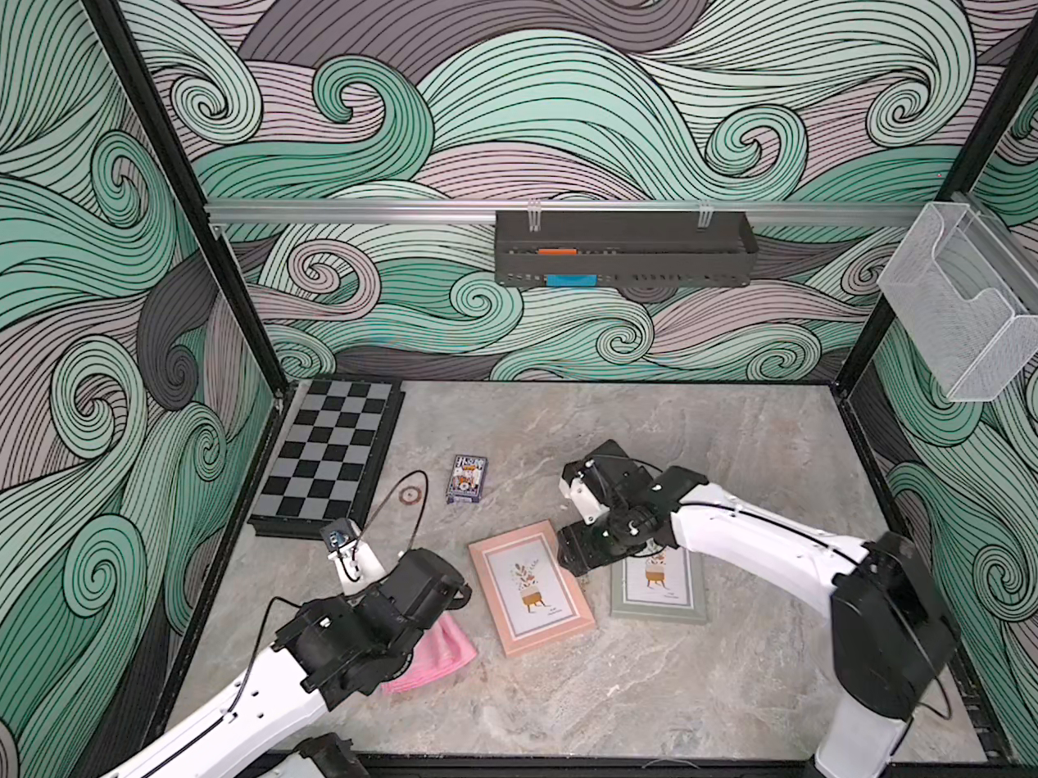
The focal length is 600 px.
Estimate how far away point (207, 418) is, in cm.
102.1
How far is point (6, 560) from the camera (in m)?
0.631
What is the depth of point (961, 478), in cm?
94.8
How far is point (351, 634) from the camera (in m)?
0.514
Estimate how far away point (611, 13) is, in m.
0.775
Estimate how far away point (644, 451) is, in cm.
114.6
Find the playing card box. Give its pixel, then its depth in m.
(465, 486), 1.051 m
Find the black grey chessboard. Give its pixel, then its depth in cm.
(334, 431), 111.0 cm
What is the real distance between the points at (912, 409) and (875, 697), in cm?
74.6
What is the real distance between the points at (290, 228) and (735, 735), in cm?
104.5
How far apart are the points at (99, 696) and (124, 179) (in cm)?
69.0
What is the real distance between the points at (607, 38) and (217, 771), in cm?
91.9
